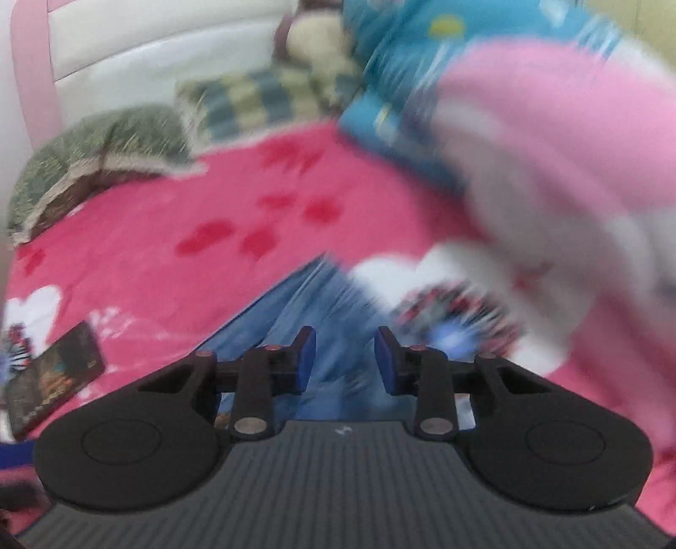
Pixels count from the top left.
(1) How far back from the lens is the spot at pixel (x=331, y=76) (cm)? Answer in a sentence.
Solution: The range from the camera to the spot at pixel (x=331, y=76) is 55.9 centimeters.
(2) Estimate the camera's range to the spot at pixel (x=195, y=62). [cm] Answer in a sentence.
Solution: The spot at pixel (x=195, y=62) lies at roughly 58.4 centimeters from the camera.
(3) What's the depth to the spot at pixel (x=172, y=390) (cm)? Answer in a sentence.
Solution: Measured from the camera, the spot at pixel (x=172, y=390) is 7.3 centimeters away.
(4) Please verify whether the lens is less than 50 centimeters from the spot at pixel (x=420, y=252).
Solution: Yes.
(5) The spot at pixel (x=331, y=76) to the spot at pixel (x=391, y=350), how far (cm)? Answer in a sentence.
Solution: The vector from the spot at pixel (x=331, y=76) to the spot at pixel (x=391, y=350) has a length of 61.1 centimeters.
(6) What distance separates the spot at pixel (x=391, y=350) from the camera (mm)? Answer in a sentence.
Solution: The distance from the camera to the spot at pixel (x=391, y=350) is 109 millimeters.
